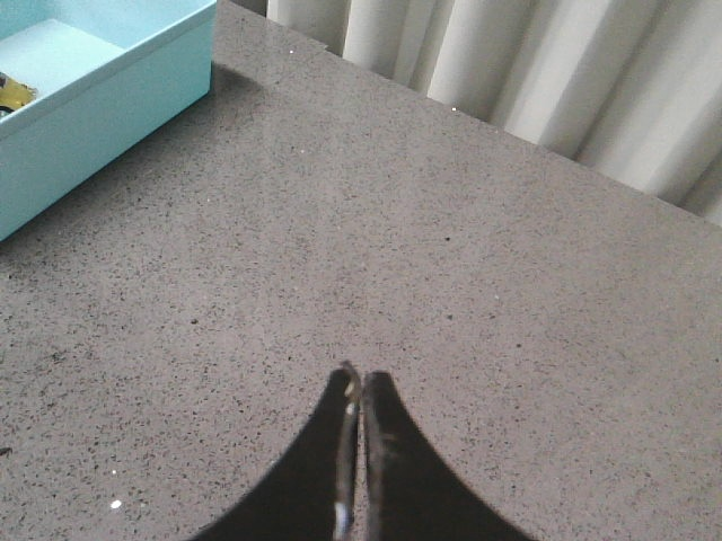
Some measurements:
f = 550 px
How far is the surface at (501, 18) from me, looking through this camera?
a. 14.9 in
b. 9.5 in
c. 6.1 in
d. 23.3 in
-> d
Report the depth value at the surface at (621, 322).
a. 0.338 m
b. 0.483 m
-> b
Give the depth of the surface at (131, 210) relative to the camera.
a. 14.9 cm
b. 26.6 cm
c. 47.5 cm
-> c
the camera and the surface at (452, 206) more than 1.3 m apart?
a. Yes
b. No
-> b
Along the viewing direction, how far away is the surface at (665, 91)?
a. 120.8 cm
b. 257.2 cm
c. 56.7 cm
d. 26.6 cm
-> c
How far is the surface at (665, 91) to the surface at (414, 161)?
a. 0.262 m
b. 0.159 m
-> a
